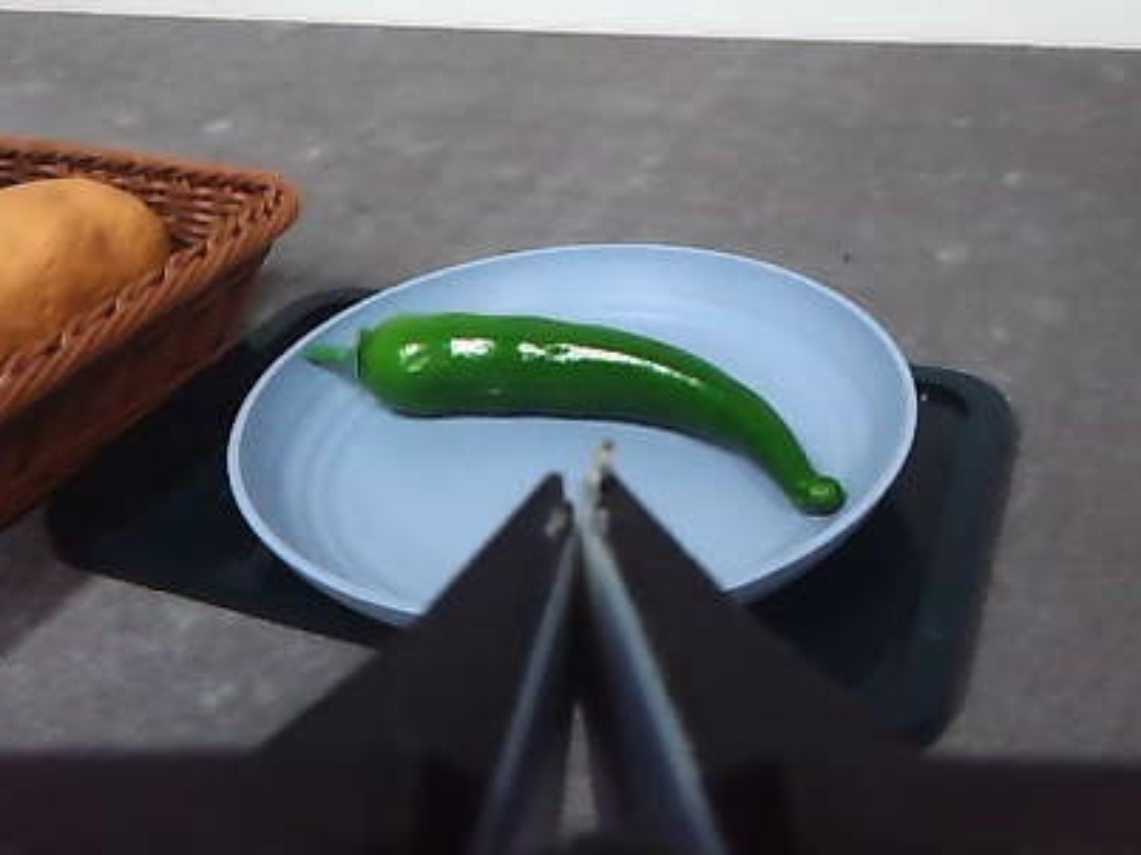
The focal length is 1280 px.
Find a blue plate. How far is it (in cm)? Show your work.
Pixel: (370, 498)
Edges: (227, 453), (915, 404)
Size in the image = √((915 − 227)² + (453 − 404)²) = 690 px
Real size ≈ 19.3 cm
Depth = focal length × real size / size in the image = 1280 × 19.3 / 690 = 35.8 cm
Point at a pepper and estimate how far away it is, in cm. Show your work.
Pixel: (438, 362)
Edges: (362, 334), (795, 441)
Size in the image = √((795 − 362)² + (441 − 334)²) = 446 px
Real size ≈ 14.0 cm
Depth = focal length × real size / size in the image = 1280 × 14.0 / 446 = 40.2 cm
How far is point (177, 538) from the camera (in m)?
0.372
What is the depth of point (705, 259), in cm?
44.6
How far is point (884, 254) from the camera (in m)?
0.508
